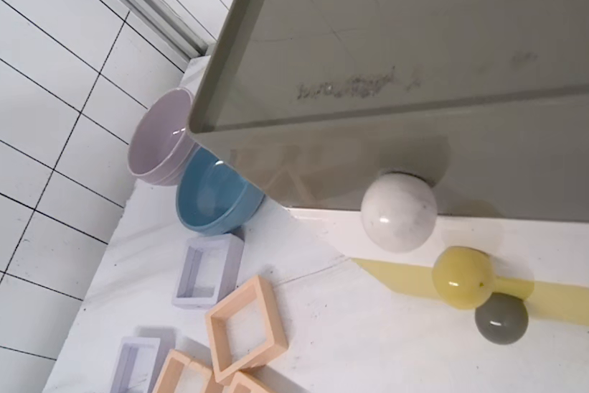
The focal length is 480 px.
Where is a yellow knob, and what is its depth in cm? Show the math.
Pixel: (461, 275)
Opposite edges: (432, 278), (494, 278)
Span in the image = 494 − 432 = 62 px
Actual span ≈ 2.8 cm
Depth = focal length × actual span / span in the image = 480 × 2.8 / 62 = 21.7 cm
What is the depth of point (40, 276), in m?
0.633
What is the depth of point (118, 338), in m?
0.568
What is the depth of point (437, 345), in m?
0.335
